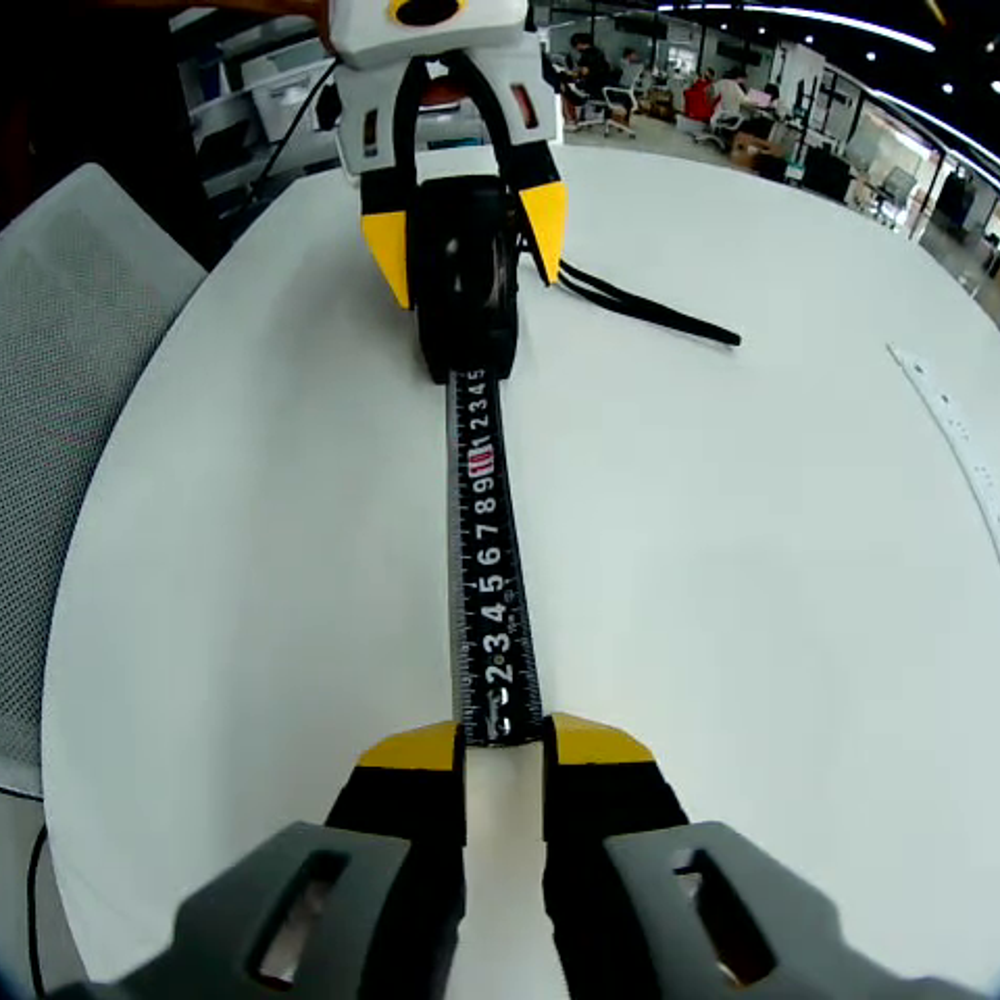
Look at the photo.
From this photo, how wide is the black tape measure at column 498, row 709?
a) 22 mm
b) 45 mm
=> a
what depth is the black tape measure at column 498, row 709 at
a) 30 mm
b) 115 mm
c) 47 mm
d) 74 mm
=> b
